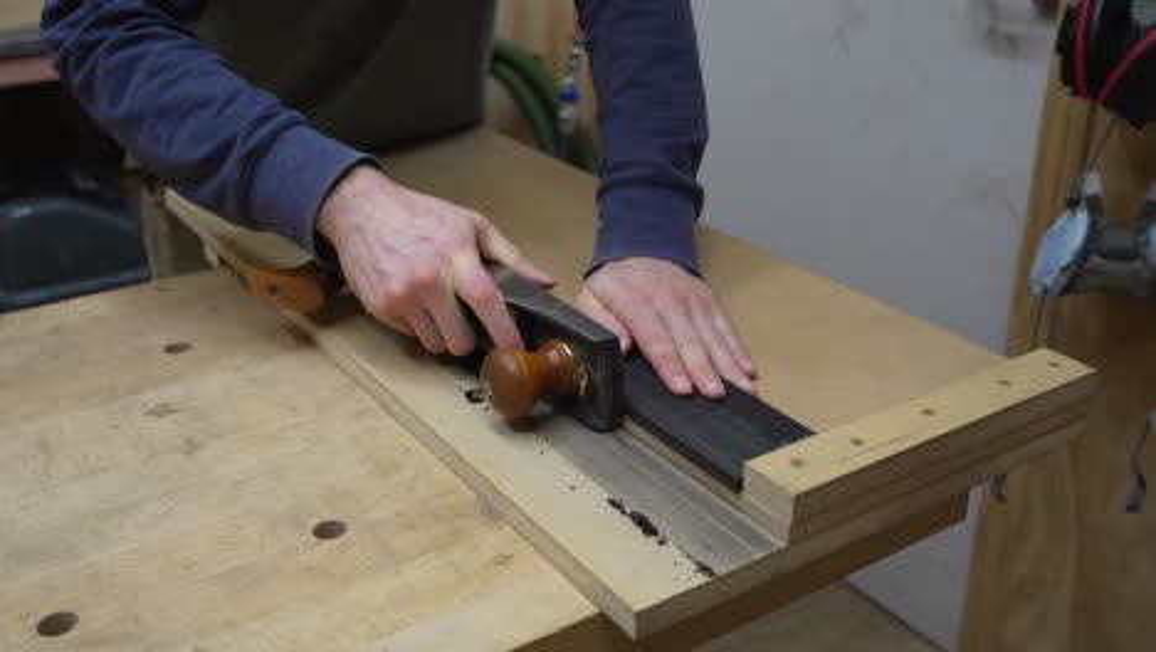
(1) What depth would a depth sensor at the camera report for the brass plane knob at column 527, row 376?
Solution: roughly 122 centimetres
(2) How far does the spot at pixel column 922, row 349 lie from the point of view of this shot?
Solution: roughly 134 centimetres
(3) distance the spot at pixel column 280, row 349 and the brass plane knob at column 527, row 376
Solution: roughly 25 centimetres
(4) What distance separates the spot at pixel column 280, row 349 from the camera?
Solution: roughly 138 centimetres
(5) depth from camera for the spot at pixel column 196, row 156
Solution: roughly 135 centimetres
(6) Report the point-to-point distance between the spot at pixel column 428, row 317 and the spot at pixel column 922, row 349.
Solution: roughly 35 centimetres
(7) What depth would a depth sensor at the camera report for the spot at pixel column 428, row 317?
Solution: roughly 130 centimetres
